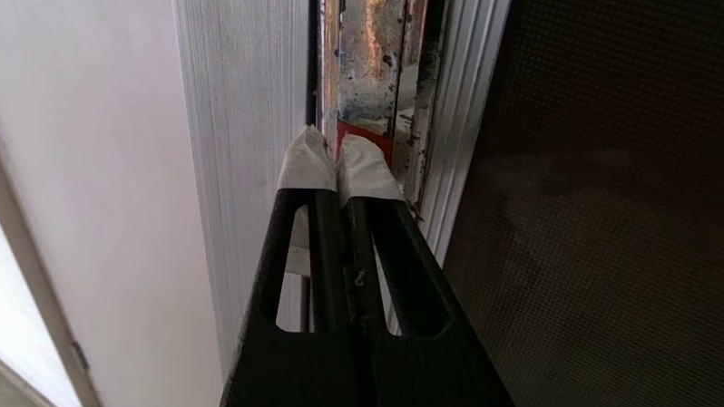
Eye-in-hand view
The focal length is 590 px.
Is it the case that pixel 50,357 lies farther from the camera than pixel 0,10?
Yes.

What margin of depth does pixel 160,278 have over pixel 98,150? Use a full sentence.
The additional distance from the camera to pixel 160,278, beyond pixel 98,150, is 96 millimeters.

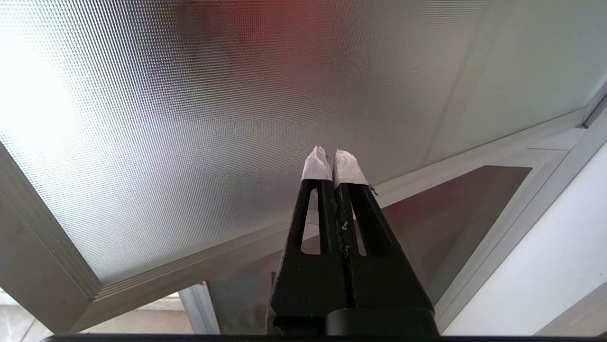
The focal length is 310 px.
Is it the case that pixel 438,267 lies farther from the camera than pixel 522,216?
Yes.

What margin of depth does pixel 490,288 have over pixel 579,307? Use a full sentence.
The additional distance from the camera to pixel 490,288, beyond pixel 579,307, is 193 millimeters.

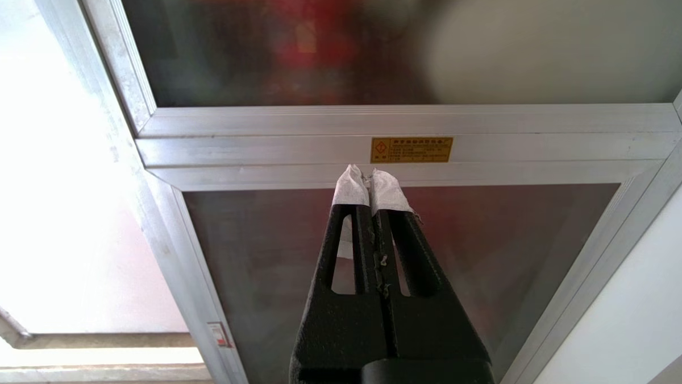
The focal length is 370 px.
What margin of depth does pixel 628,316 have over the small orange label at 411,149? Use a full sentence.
The additional distance from the camera to pixel 628,316, beyond the small orange label at 411,149, is 130 millimeters.

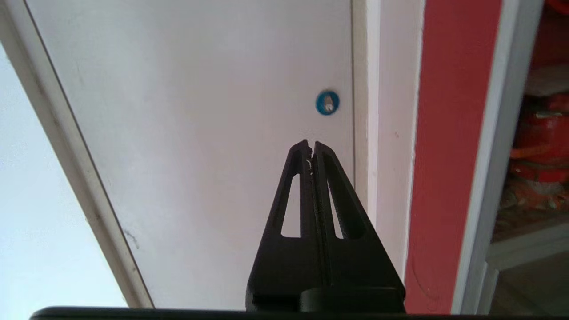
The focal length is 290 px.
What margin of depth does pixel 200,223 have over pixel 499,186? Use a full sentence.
The additional distance from the camera to pixel 200,223, beyond pixel 499,186, is 126 millimeters.

